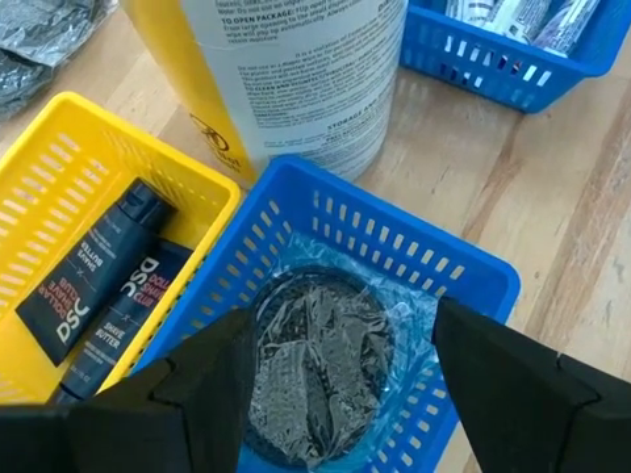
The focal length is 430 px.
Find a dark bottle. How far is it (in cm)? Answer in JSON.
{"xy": [71, 294], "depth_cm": 22.1}
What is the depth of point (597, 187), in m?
0.23
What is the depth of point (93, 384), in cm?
19.1
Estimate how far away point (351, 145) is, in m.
0.20
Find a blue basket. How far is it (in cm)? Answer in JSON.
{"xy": [480, 61], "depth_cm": 21.6}
